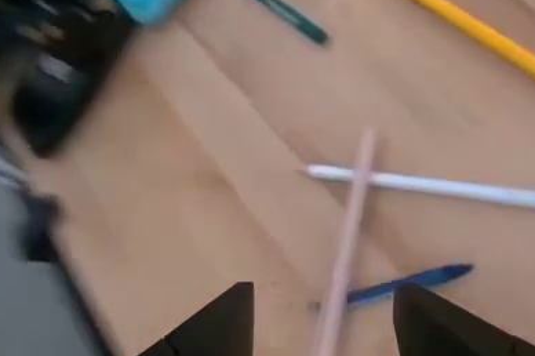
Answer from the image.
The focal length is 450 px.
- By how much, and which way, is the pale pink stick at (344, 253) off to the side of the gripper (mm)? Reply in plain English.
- Laterally, the pale pink stick at (344, 253) lies away from the gripper tips by 20mm right.
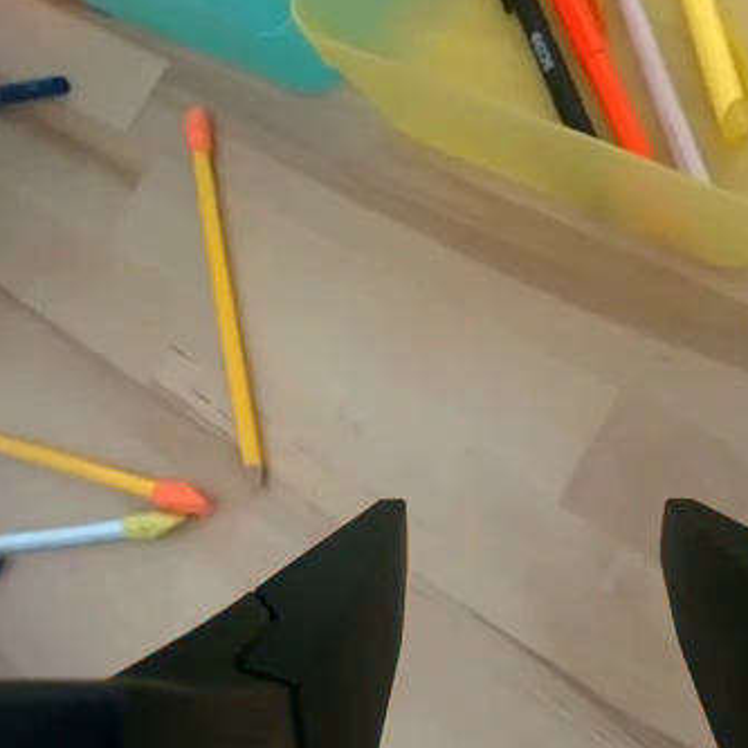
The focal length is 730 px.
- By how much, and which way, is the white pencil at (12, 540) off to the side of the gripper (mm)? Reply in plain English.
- Laterally, the white pencil at (12, 540) lies away from the gripper tips by 207mm left.
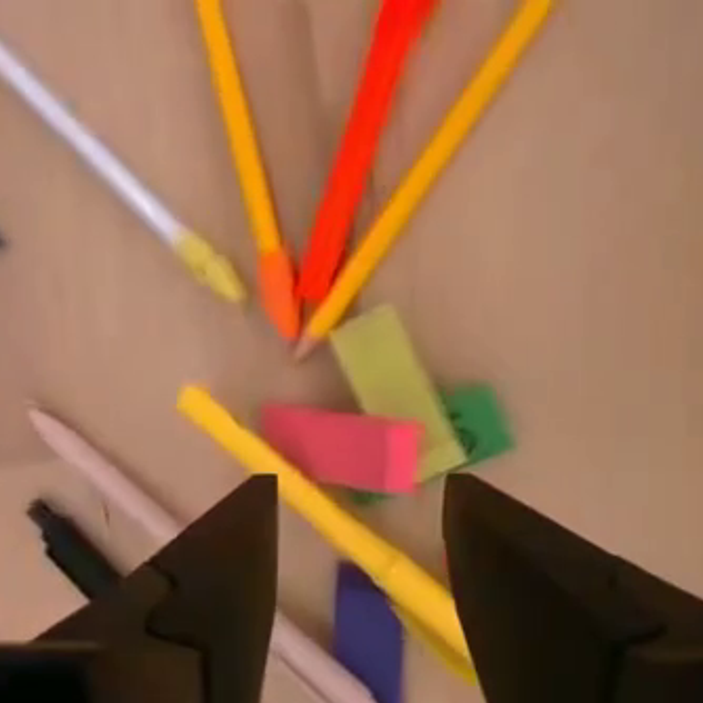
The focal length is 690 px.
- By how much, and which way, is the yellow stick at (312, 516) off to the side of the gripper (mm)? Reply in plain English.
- Laterally, the yellow stick at (312, 516) lies away from the gripper tips by 9mm left.
